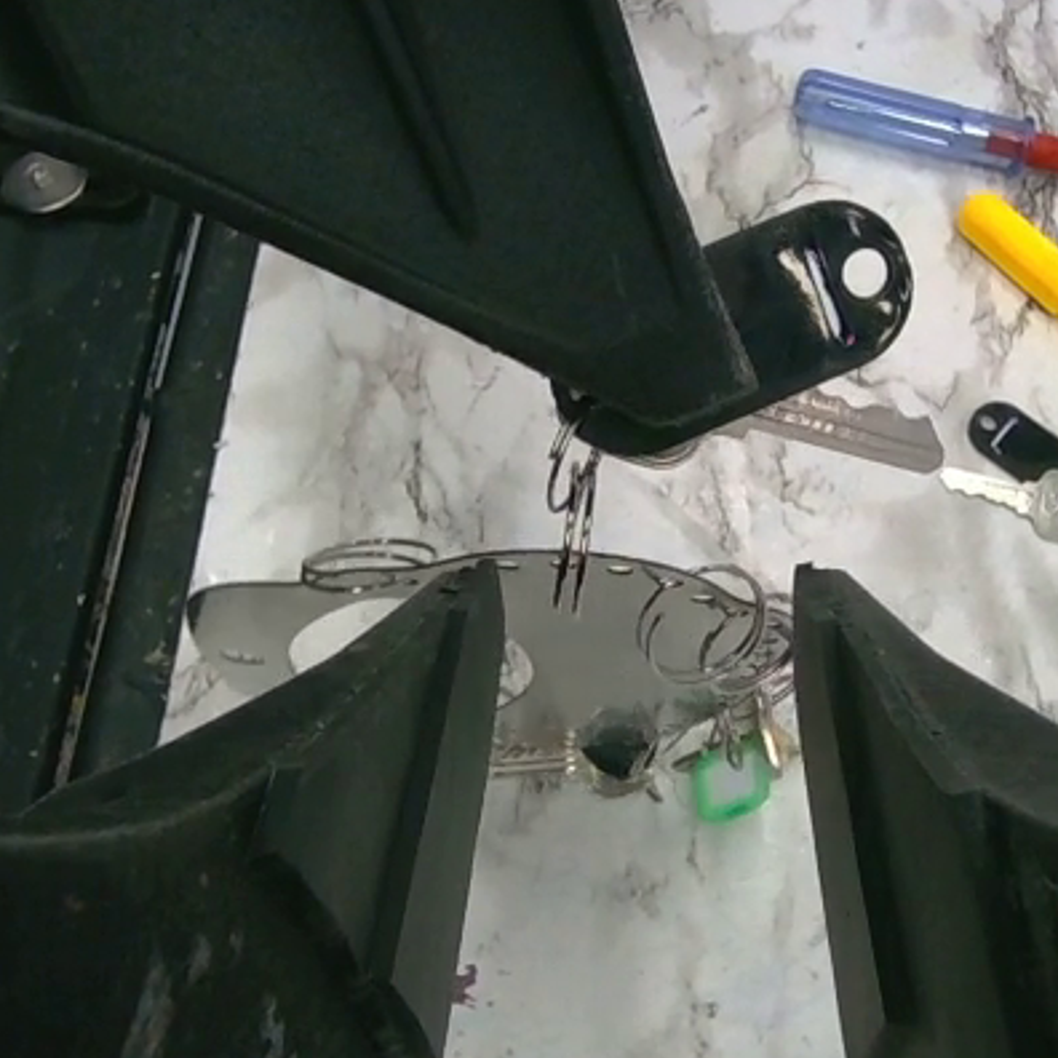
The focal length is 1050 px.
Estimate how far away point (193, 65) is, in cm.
10.8
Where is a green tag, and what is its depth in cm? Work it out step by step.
Location: (733, 792)
Opposite edges: (696, 787), (770, 776)
Apparent size = sqrt((770 - 696)^2 + (787 - 776)^2) = 75 px
Physical size ≈ 2.2 cm
Depth = focal length * physical size / apparent size = 1050 * 2.2 / 75 = 30.8 cm
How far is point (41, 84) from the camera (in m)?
0.10
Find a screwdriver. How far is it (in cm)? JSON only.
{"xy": [832, 102], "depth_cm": 41.8}
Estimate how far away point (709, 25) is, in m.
0.46
